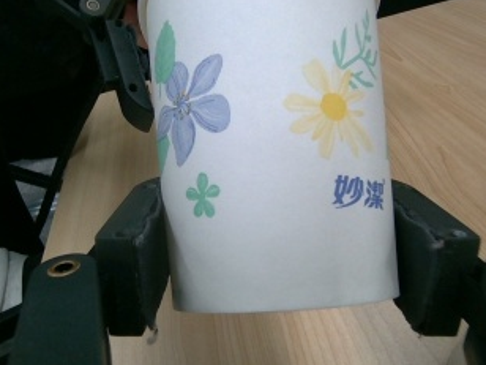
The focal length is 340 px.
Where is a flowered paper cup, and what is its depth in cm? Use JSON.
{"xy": [267, 82], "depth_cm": 6.9}
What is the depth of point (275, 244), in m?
0.07
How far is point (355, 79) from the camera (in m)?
0.07
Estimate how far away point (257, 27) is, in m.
0.07
